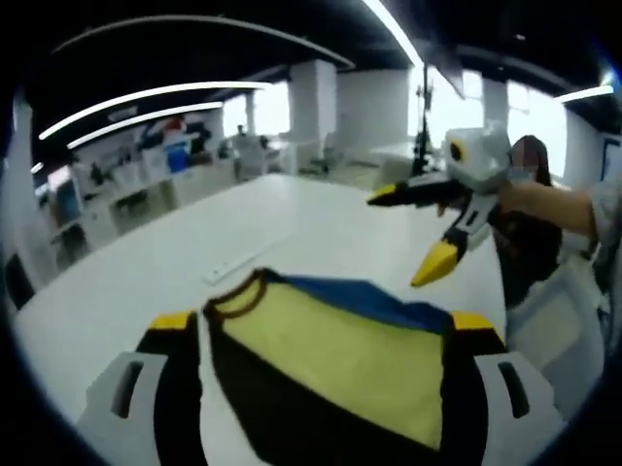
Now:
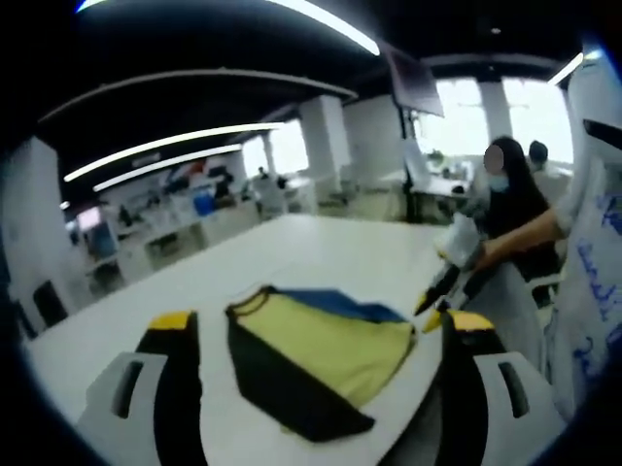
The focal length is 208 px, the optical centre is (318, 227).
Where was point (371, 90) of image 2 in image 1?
[368, 63]
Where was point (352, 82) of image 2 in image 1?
[352, 51]
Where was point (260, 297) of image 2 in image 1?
[254, 287]
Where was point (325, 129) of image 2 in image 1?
[314, 94]
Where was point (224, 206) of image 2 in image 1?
[199, 163]
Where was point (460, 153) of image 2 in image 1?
hidden
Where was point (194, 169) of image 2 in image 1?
[171, 125]
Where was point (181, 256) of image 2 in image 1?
[149, 218]
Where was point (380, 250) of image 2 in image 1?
[401, 230]
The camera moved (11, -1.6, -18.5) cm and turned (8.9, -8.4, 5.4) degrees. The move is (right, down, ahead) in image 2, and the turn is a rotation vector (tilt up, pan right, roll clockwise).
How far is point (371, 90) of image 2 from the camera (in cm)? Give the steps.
Same point in image 1: (368, 63)
Lens distortion: too large to triangulate
Estimated depth ≈ 422.0 cm
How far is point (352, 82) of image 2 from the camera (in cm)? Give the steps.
Same point in image 1: (352, 51)
Lens distortion: too large to triangulate
Estimated depth ≈ 389.9 cm
